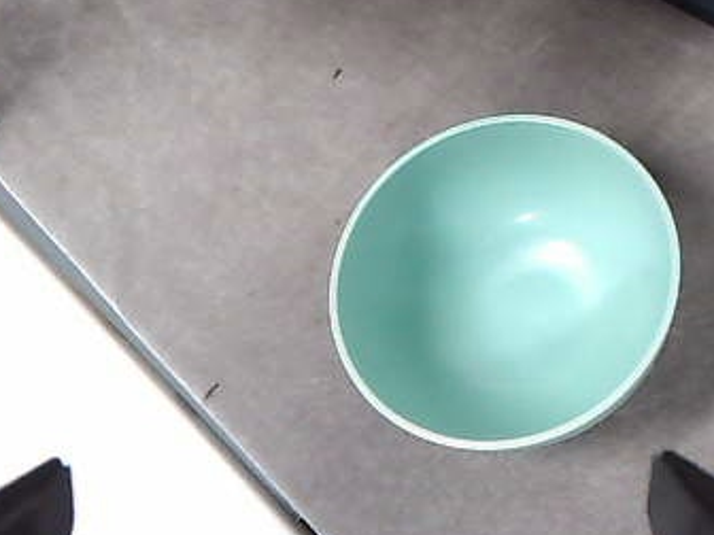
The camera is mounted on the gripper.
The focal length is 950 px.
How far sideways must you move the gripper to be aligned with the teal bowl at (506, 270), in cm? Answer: 5.6 cm to the right to line up with the teal bowl.
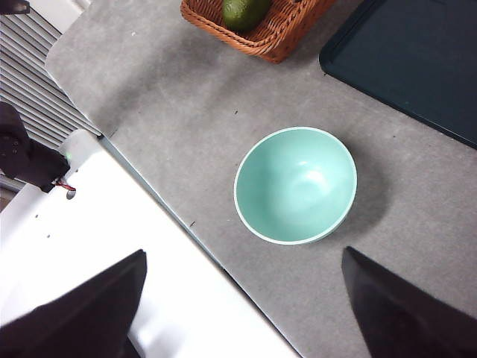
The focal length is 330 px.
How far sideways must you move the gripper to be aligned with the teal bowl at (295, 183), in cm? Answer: 5.6 cm to the right to line up with the teal bowl.
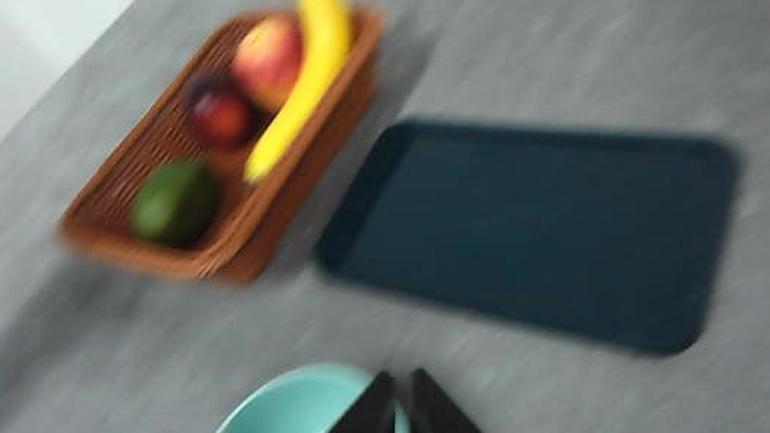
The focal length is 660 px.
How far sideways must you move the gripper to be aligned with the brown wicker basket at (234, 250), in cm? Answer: 11.2 cm to the left to line up with the brown wicker basket.
